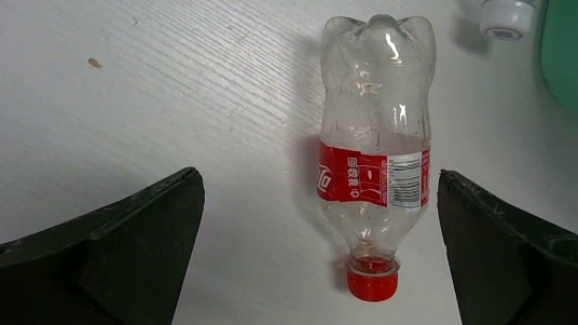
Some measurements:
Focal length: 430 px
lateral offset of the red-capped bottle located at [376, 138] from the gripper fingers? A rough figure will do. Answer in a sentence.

The lateral shift required before the jaws line up with the red-capped bottle located at [376, 138] is 3 centimetres to the right.

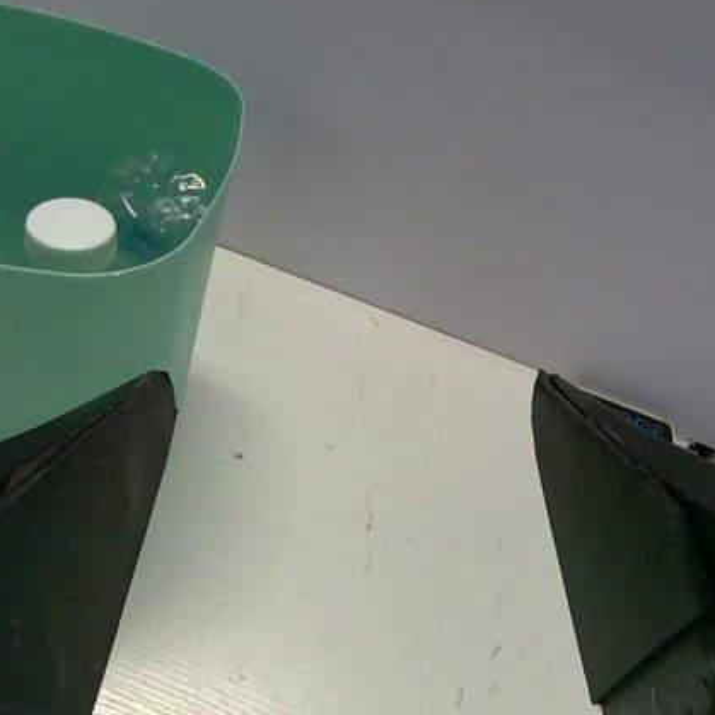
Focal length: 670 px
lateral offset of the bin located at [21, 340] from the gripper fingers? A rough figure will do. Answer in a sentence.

The lateral shift required before the jaws line up with the bin located at [21, 340] is 14 centimetres to the left.

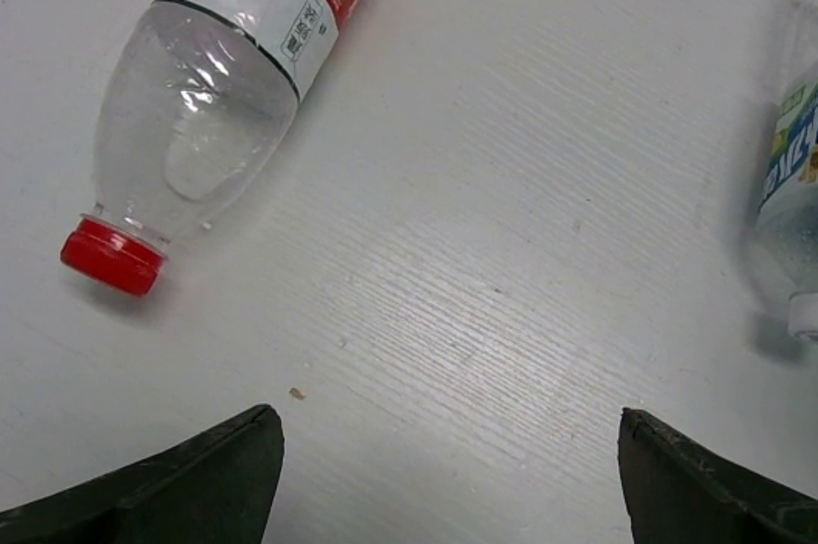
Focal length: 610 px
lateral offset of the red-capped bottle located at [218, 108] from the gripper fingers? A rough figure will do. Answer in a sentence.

The lateral shift required before the jaws line up with the red-capped bottle located at [218, 108] is 9 centimetres to the left.

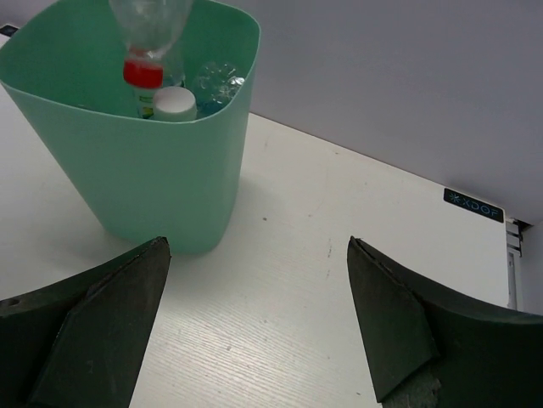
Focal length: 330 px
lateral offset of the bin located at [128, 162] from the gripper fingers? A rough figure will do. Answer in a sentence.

The lateral shift required before the jaws line up with the bin located at [128, 162] is 12 centimetres to the left.

